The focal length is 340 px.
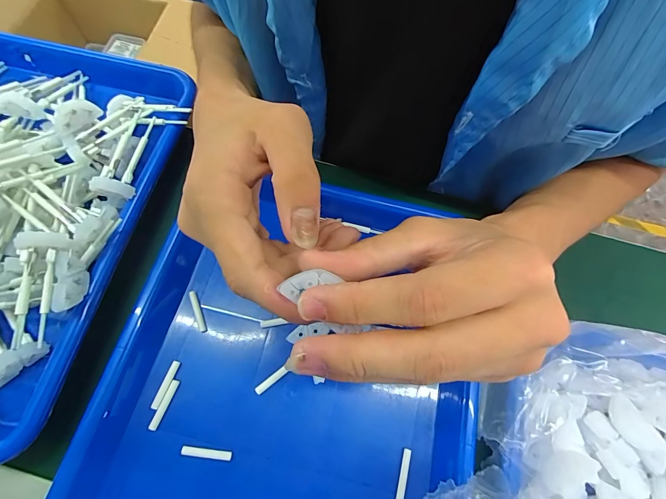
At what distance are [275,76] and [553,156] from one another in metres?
0.197

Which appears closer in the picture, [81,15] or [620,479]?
[620,479]

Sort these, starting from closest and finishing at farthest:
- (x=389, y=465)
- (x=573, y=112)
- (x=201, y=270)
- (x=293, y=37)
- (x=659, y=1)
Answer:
(x=659, y=1)
(x=573, y=112)
(x=293, y=37)
(x=389, y=465)
(x=201, y=270)

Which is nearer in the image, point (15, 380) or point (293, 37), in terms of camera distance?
point (293, 37)

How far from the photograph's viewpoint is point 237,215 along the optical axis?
5.84 inches

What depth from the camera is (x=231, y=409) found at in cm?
24.5

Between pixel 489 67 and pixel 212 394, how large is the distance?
10.66 inches

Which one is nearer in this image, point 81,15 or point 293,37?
point 293,37

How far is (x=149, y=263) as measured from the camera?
0.959ft

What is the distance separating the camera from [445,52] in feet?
0.789

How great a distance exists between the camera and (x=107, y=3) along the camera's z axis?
109.7cm

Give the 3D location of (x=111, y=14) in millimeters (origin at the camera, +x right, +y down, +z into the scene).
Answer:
(-723, -768, 1104)

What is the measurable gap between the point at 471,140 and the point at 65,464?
321 millimetres

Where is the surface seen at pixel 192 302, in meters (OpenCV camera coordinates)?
(-0.112, 0.042, 0.268)

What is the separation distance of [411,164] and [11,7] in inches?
52.55

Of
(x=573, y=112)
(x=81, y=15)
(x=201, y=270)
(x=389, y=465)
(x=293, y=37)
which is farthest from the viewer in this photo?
(x=81, y=15)

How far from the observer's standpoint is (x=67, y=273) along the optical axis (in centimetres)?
22.6

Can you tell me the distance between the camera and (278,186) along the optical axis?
151mm

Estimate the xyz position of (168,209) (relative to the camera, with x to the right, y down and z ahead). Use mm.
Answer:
(-147, -36, 304)

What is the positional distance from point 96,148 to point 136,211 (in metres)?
0.066

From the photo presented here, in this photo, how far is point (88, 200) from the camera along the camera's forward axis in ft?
0.917

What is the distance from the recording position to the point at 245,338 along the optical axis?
0.263 metres

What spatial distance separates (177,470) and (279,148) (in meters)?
0.223
